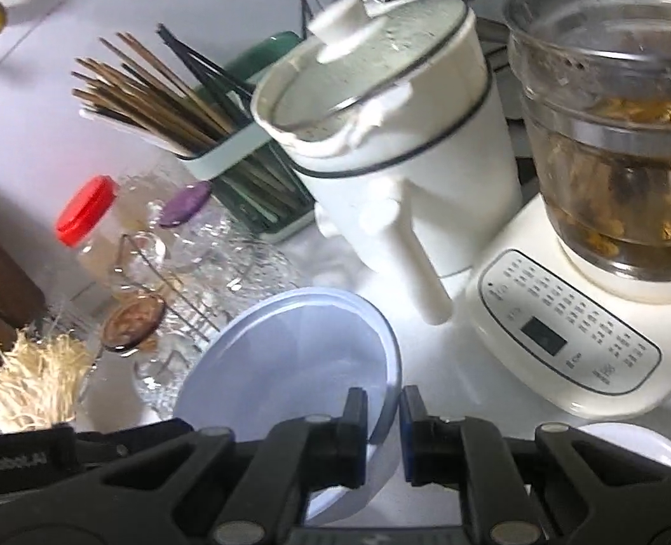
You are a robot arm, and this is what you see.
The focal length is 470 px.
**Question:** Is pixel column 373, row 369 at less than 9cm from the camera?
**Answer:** No

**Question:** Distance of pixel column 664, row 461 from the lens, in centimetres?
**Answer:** 18.4cm

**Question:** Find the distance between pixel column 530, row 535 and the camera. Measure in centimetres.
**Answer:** 5.2cm

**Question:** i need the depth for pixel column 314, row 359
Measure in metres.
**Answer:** 0.211m

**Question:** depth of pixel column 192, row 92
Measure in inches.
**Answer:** 16.9in

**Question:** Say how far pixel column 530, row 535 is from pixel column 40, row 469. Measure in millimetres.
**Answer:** 141mm

